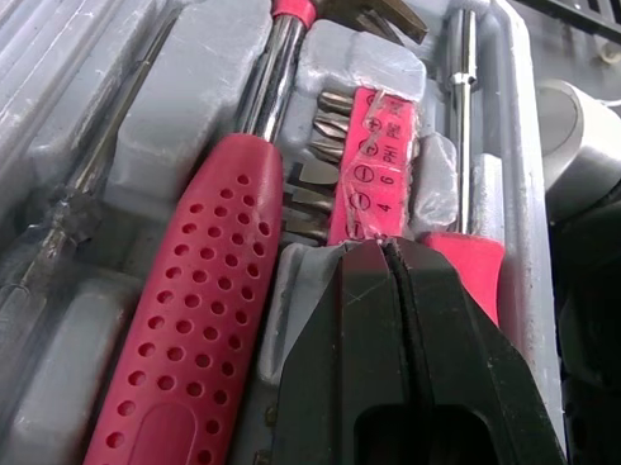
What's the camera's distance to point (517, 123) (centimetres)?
13.2 centimeters.
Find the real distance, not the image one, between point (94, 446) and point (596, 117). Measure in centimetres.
28.0 centimeters.
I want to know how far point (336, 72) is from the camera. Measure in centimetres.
12.1 centimeters.
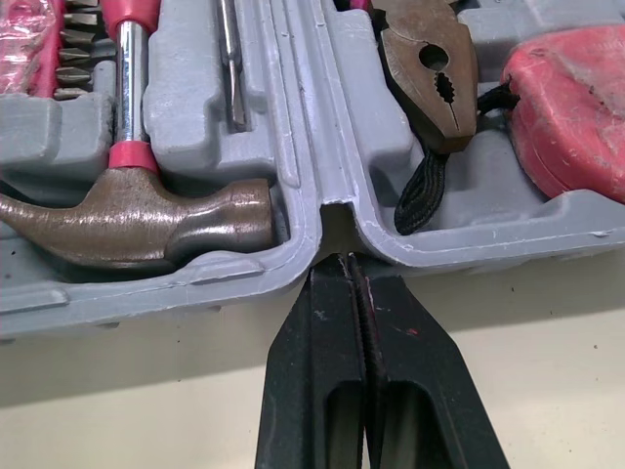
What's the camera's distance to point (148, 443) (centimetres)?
8.4 centimeters.
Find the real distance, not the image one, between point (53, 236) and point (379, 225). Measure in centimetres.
7.3 centimeters.
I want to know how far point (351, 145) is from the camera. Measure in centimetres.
9.4 centimeters.
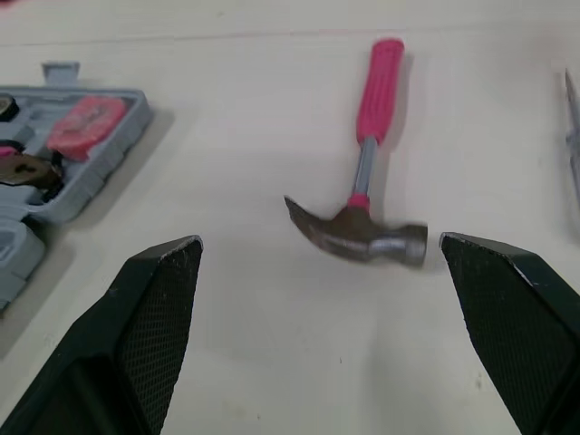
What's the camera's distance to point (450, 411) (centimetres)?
11.7 centimeters.
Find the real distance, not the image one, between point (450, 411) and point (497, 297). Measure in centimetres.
6.4 centimeters.
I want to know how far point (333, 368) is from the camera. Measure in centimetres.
13.7 centimeters.
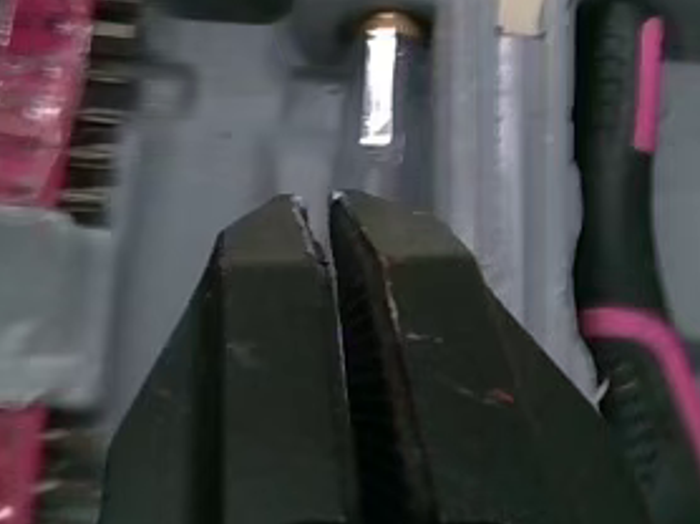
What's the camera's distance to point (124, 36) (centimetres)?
16.9 centimeters.
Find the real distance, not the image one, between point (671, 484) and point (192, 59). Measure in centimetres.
10.5 centimeters.
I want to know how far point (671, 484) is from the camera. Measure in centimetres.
15.4 centimeters.
